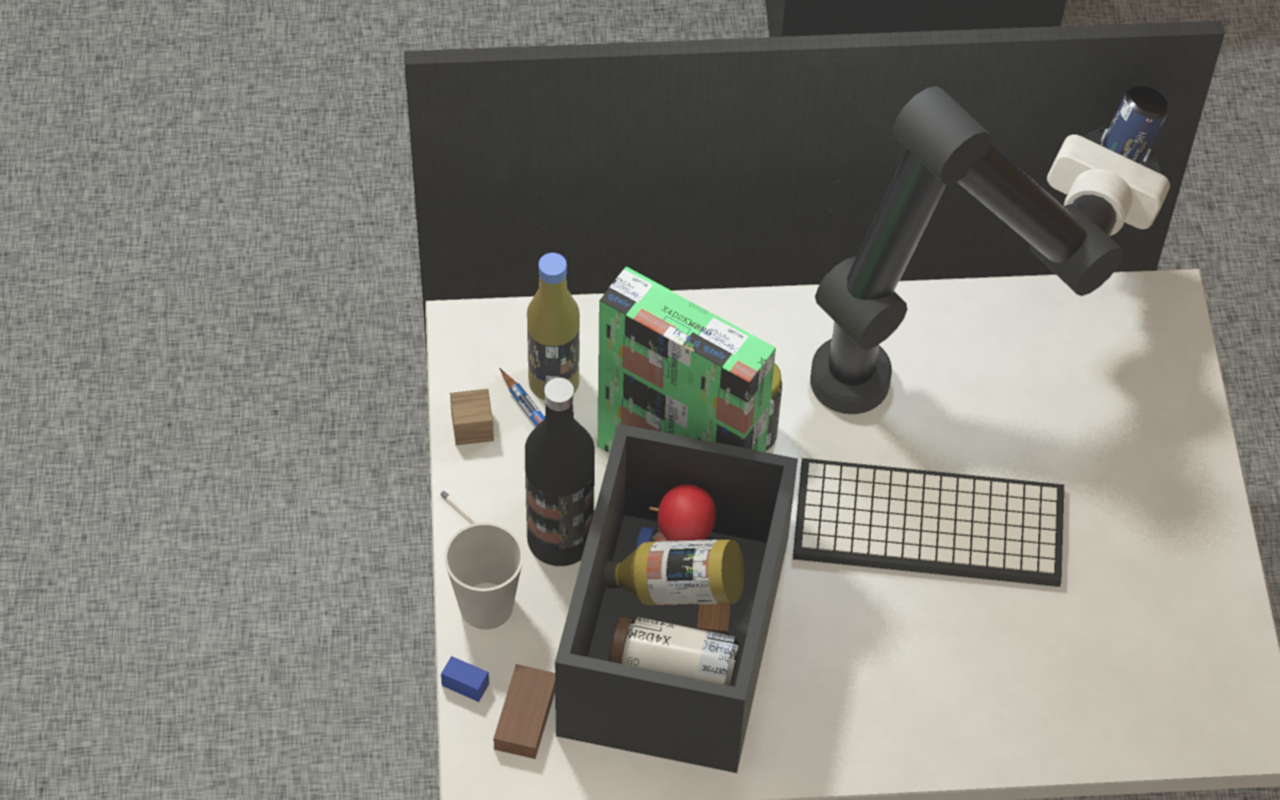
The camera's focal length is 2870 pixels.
From the camera, how far is the bottle at <680, 572>? Give it in meters. about 3.07 meters
If I'm looking through this camera, how far away is the box at <678, 368>? Give it in meters. about 3.07 meters
How far from the camera would you say the can at <1136, 123> is? Give it in meters. about 3.33 meters
From the viewpoint of this shot, is the cup at <484, 573> under 4 meters away? yes
